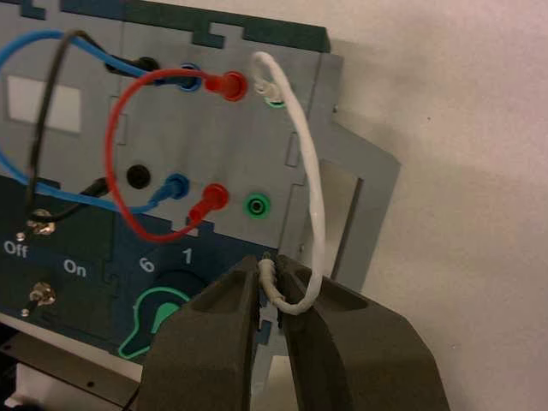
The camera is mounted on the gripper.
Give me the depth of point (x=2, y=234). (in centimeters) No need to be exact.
22 centimeters

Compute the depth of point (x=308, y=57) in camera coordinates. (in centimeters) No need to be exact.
16 centimeters

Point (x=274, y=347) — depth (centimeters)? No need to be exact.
20 centimeters

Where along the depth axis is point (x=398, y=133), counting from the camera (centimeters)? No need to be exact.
24 centimeters

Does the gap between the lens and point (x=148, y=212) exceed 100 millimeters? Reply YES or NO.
YES

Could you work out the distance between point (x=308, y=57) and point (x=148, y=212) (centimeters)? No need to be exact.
11 centimeters

